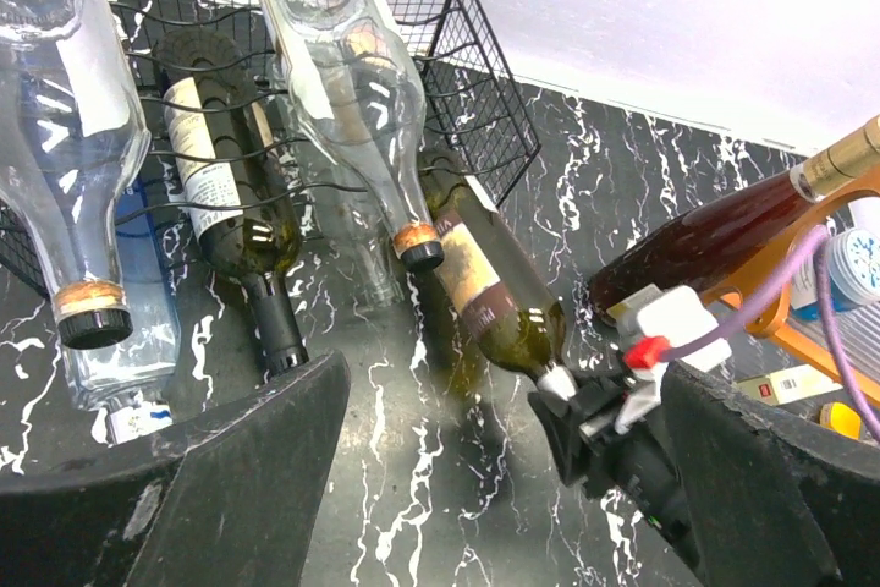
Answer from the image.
- If the image is split into two equal columns numbered 0 and 1 from the left, which holds the bottle @ (710,239), column 0 or column 1?
- column 1
- During a right-to-left gripper sweep in the camera's view, is the bottle @ (710,239) reached after or before the gripper's present spot?
- before
